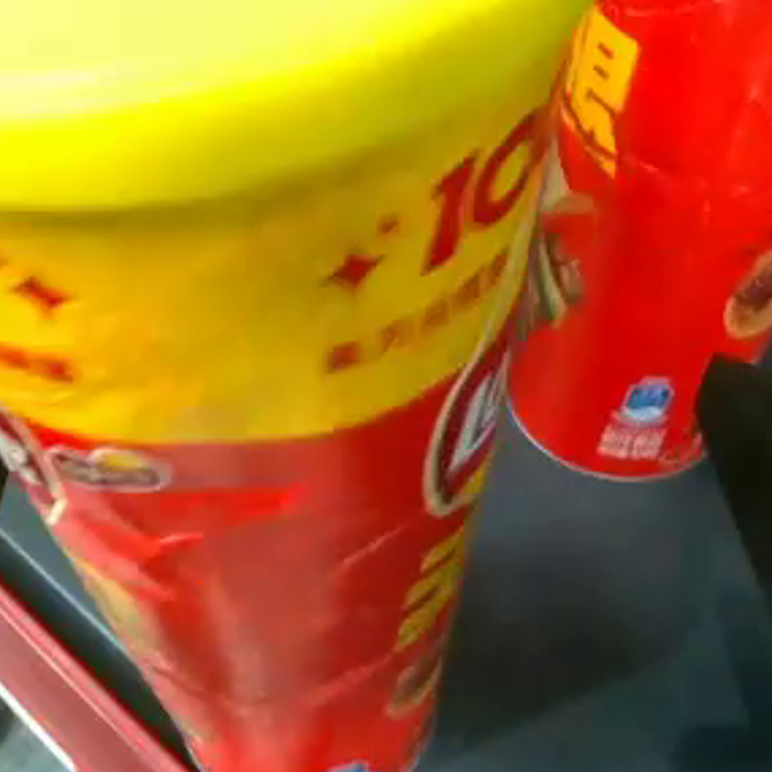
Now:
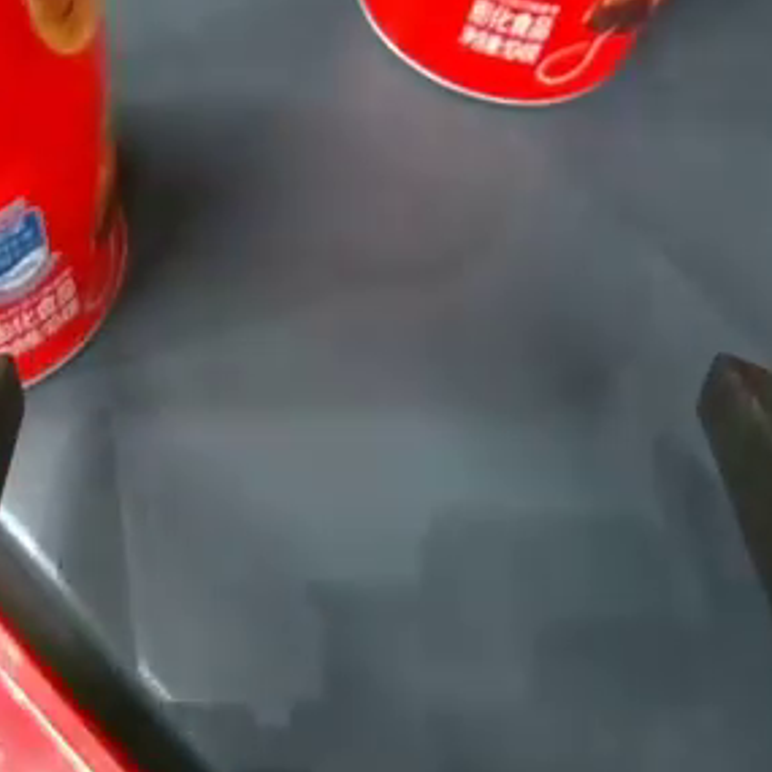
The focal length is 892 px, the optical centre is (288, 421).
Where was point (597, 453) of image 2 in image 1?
out of view
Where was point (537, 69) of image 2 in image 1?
[658, 459]
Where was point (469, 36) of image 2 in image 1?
[604, 449]
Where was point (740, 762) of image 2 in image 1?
out of view
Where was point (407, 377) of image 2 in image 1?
[612, 717]
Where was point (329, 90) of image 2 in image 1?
[506, 494]
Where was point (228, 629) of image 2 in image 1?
out of view
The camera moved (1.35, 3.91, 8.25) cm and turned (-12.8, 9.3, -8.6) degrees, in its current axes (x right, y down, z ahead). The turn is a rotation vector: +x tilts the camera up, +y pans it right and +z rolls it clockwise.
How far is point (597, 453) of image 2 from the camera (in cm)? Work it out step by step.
Same point in image 1: out of view, so can't triangulate
Depth by eye ≈ 16.9 cm
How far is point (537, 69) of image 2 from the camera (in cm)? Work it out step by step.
Same point in image 1: (658, 459)
Lens distortion: small
Corrected for the turn = (658, 459) rotated by (12.8, -9.3, 8.6) degrees = (506, 304)
Disparity in y = 304 - 69 = 235 px
Pixels from centre = 304 - 421 = -117 px
Depth = (focal length * move down - pixels from centre * move ahead) / disparity = (892 * 3.91 - (-117) * 8.25) / 235 = (3487.72 - (-965.25)) / 235 = 4452.97 / 235 = 18.9 cm
